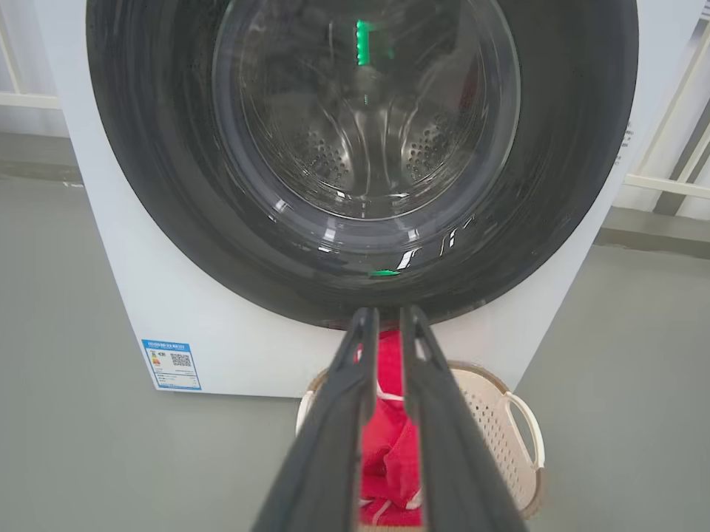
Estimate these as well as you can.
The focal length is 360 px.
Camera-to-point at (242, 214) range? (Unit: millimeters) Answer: 399 millimeters
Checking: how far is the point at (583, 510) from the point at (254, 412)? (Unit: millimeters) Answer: 520 millimeters
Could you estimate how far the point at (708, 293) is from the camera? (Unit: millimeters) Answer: 1004 millimeters
